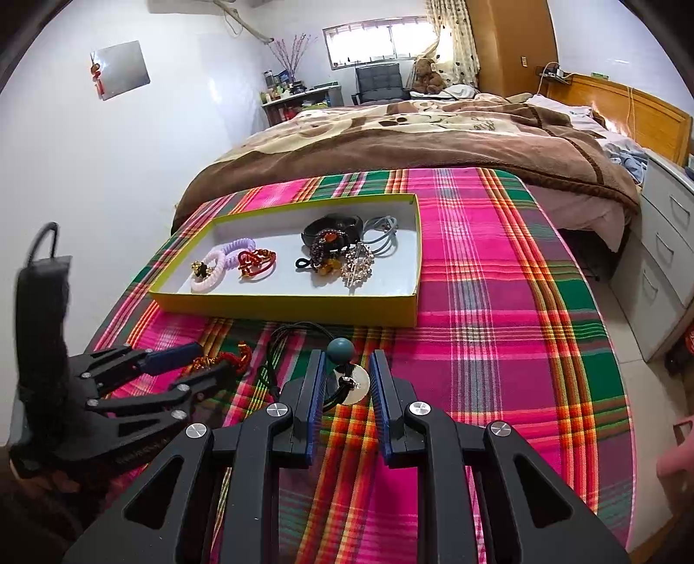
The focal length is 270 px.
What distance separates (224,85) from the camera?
1607mm

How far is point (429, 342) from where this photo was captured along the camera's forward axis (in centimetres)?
17.6

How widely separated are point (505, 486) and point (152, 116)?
2001 millimetres

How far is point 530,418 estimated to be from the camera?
0.119 metres

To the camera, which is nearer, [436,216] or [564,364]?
[564,364]

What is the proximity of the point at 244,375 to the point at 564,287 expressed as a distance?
0.275 m

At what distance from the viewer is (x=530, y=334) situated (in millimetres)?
158

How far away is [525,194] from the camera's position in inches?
11.42

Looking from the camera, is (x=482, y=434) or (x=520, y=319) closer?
(x=482, y=434)

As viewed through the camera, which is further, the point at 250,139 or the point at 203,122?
the point at 203,122

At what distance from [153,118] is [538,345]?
2007 millimetres

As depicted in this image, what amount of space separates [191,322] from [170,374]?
6.1 centimetres

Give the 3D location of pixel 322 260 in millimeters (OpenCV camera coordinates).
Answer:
(-20, -27, 238)

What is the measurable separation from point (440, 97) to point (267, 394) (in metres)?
2.642

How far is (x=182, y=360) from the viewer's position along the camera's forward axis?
0.185 m

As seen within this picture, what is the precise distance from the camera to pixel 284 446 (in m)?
0.066

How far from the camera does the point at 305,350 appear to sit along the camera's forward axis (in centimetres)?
19.3

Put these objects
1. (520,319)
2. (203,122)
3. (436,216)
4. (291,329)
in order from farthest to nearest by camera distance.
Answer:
1. (203,122)
2. (436,216)
3. (291,329)
4. (520,319)

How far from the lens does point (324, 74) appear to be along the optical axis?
2.181 m

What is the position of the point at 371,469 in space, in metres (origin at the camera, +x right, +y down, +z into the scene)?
(0.015, 0.099, 0.124)

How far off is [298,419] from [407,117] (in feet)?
3.874

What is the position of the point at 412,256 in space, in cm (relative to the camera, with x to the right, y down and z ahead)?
(6.2, -3.3, 24.1)

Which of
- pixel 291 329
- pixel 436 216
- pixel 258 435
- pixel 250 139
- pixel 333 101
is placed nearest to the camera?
pixel 258 435
